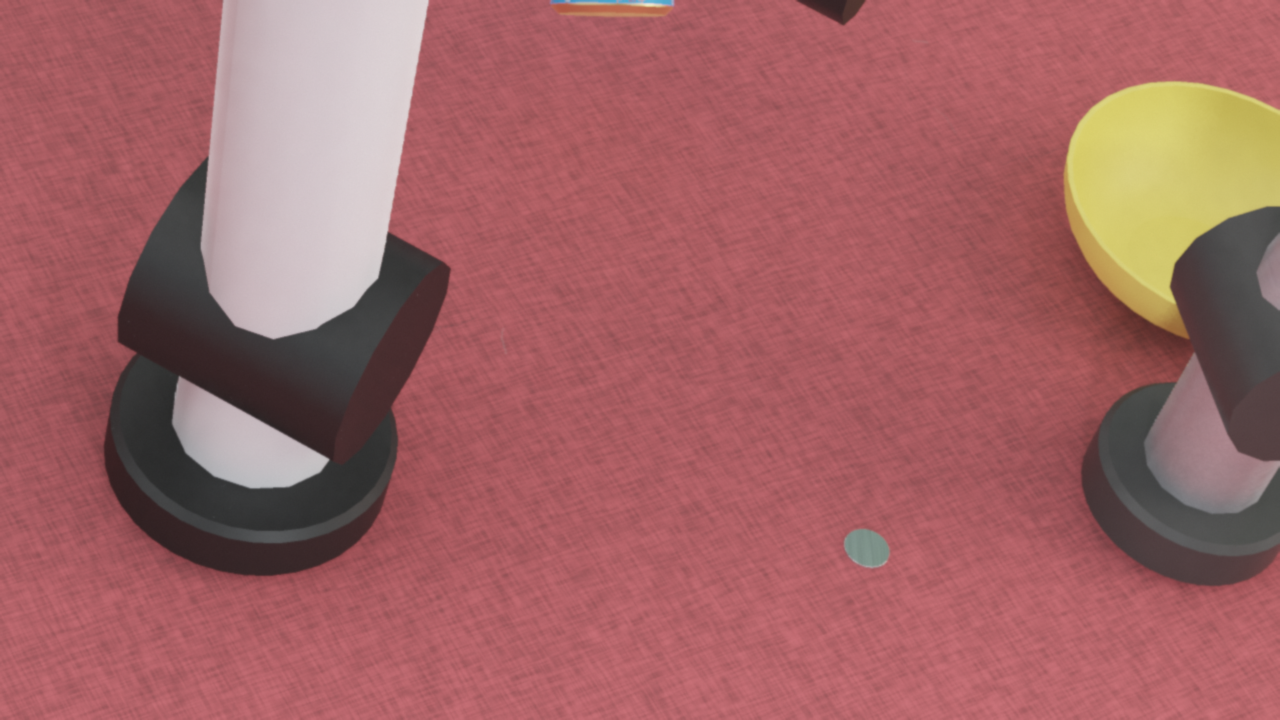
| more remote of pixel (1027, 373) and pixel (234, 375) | pixel (1027, 373) |
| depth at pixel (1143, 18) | 2.01 m |
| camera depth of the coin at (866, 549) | 1.69 m |
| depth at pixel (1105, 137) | 1.88 m |
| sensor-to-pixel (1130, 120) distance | 1.89 m |
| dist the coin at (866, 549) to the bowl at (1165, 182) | 0.35 m |
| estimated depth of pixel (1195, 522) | 1.71 m |
